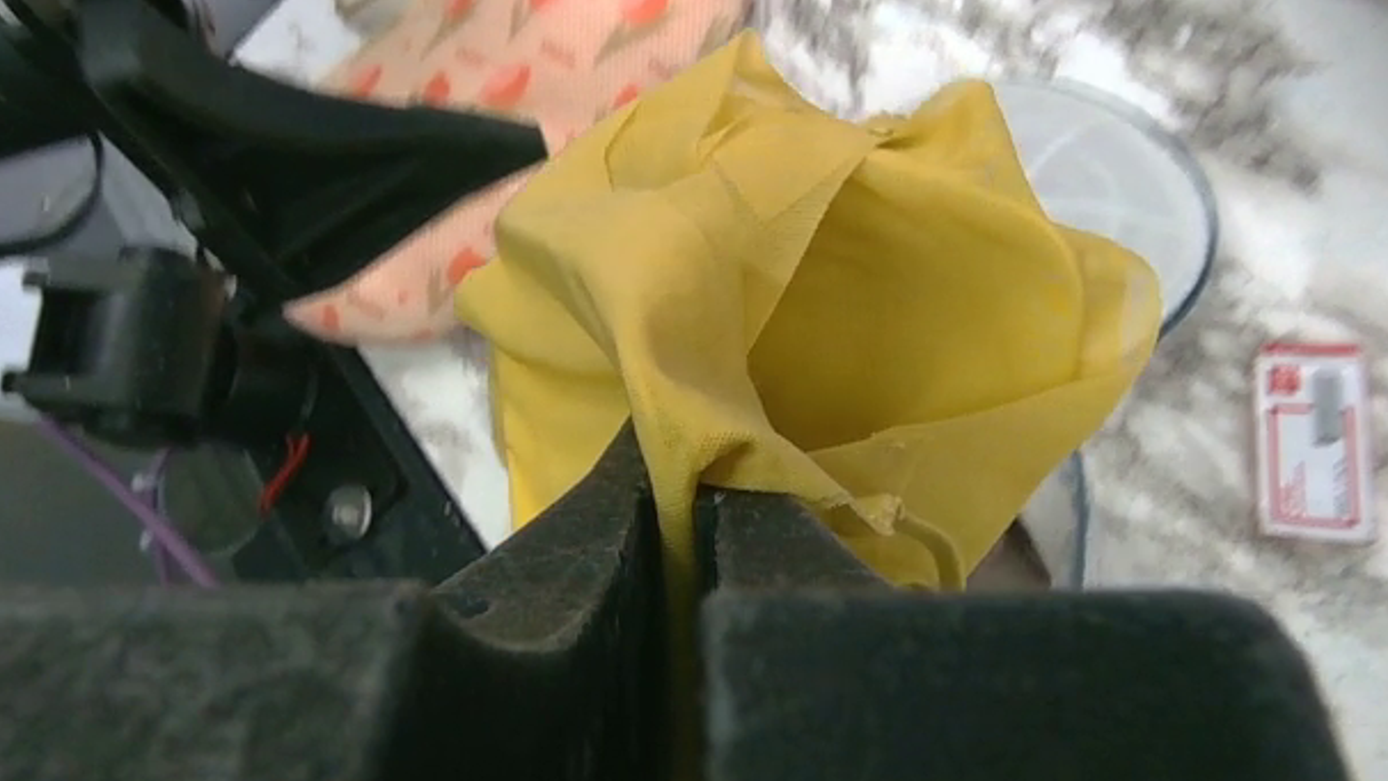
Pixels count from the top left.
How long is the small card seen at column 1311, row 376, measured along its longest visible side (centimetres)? 7.1 cm
